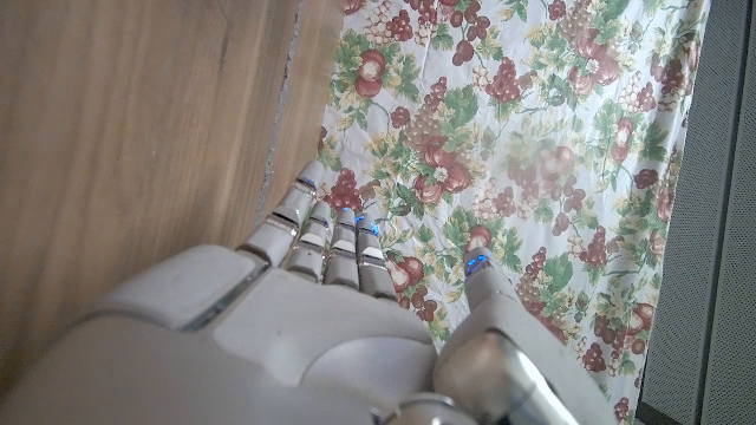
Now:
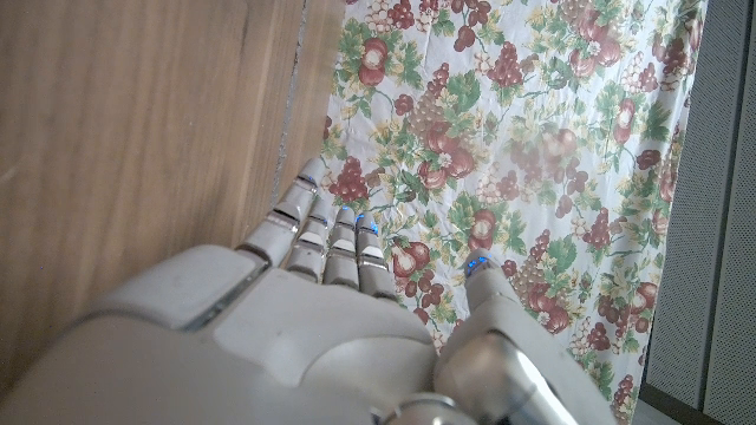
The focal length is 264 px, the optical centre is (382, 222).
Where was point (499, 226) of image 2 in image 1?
[494, 242]
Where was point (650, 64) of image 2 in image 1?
[648, 83]
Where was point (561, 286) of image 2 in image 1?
[557, 305]
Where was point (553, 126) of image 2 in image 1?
[551, 143]
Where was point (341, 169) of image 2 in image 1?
[336, 180]
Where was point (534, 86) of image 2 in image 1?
[532, 103]
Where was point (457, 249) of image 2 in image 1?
[452, 265]
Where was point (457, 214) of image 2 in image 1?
[452, 229]
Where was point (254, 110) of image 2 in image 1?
[235, 129]
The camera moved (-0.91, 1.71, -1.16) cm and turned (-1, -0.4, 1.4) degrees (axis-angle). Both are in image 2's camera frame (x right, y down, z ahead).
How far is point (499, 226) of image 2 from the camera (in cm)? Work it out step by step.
Match in image 1: (494, 242)
Lens distortion: small
Corrected for the turn = (494, 242) rotated by (1, 0.4, -1.4) degrees = (496, 235)
Parallax in y = 235 - 226 = 9 px, too small to triangulate
Estimated depth: about 60.1 cm
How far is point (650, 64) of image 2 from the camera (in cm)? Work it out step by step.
Match in image 1: (648, 83)
Lens distortion: small, but non-square pixels can throw off triangulation
Estimated depth: about 61.9 cm
